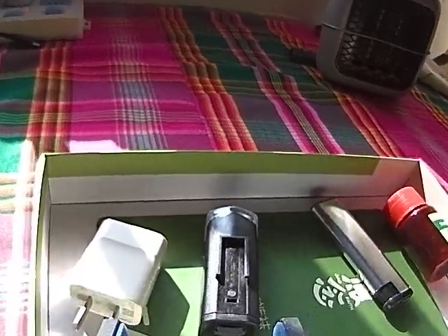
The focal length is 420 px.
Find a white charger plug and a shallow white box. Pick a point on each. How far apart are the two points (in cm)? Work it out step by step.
White charger plug: at (120, 262), depth ≈ 18.0 cm
Shallow white box: at (62, 193), depth ≈ 21.8 cm
Difference in the image plane ≈ 5.1 cm
Depth difference = 21.8 - 18.0 = 3.8 cm
Total distance = sqrt(difference in the image plane^2 + depth difference^2) = sqrt(5.1^2 + 3.8^2) = 6.4 cm
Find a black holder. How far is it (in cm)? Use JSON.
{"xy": [230, 273], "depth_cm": 18.6}
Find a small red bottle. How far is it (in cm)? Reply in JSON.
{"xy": [427, 228], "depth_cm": 22.3}
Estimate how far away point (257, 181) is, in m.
0.24
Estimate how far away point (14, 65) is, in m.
0.32
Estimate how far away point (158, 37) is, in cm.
40.6
